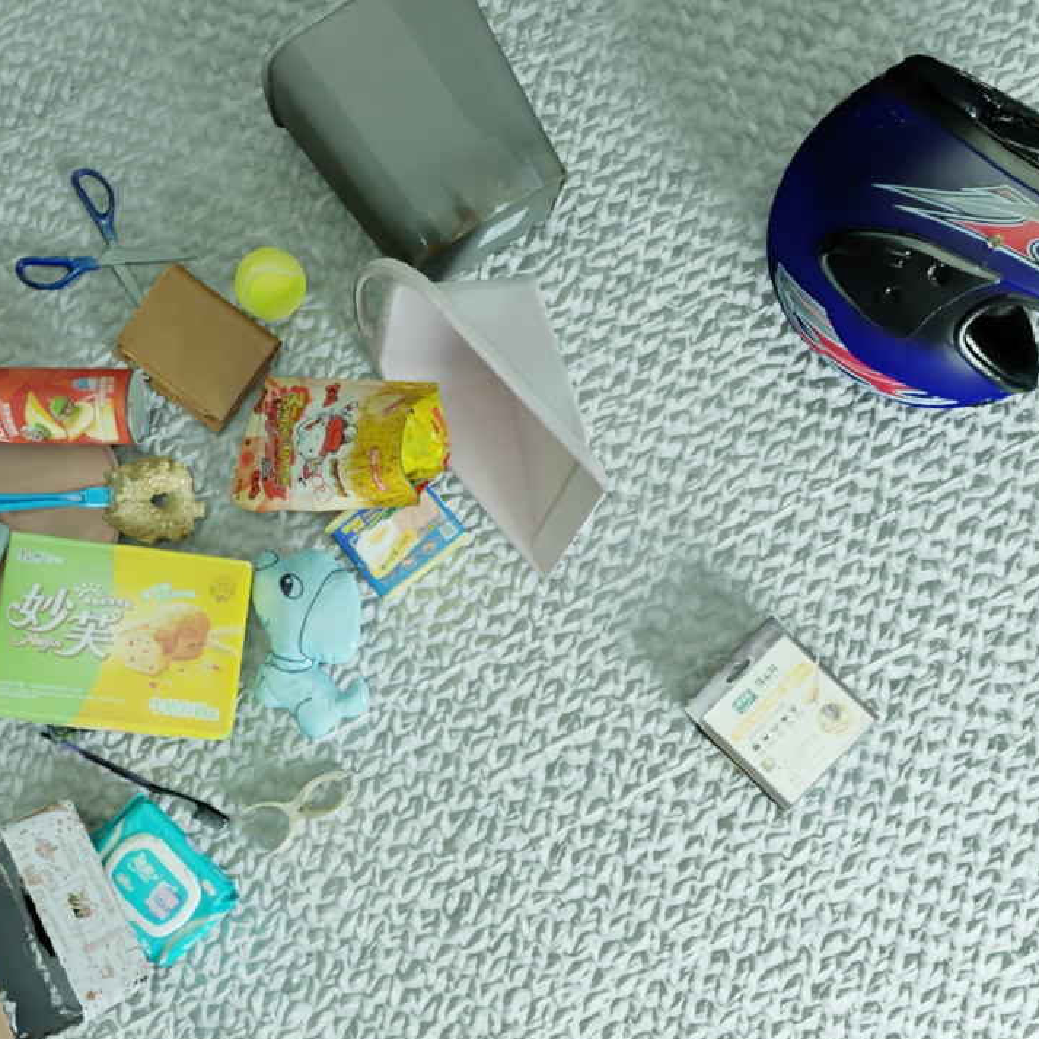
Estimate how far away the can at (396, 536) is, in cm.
118.3
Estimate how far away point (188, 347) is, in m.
1.212
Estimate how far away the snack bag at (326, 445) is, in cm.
116.2
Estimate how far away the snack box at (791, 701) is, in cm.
114.1
